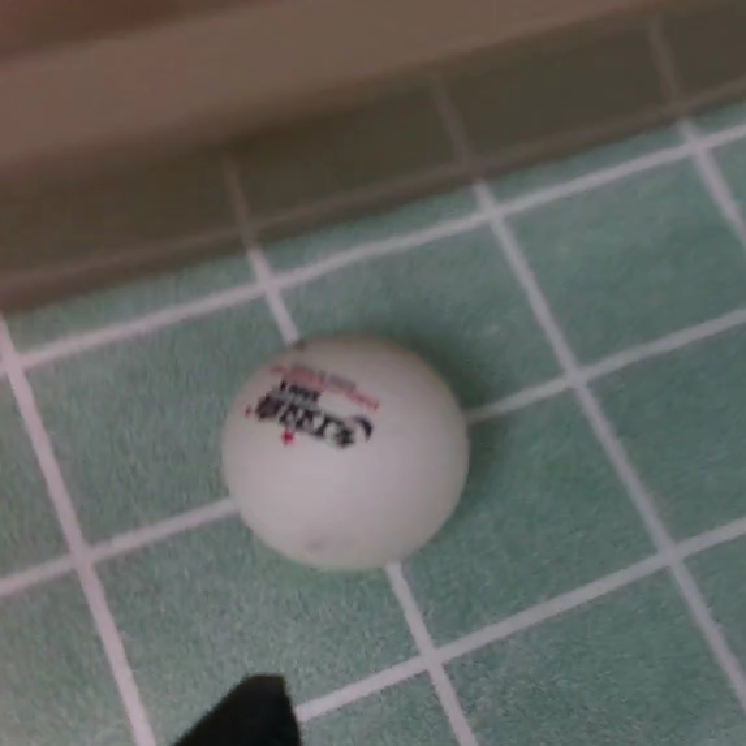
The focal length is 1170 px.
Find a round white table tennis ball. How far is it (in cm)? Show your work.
Position in the image: (344, 442)
Endpoints: (221, 453), (468, 453)
Size in the image = 468 - 221 = 247 px
Actual size ≈ 3.9 cm
Depth = focal length * actual size / size in the image = 1170 * 3.9 / 247 = 18.5 cm
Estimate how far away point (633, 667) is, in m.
0.213
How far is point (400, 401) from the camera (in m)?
0.182
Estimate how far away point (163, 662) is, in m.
0.201
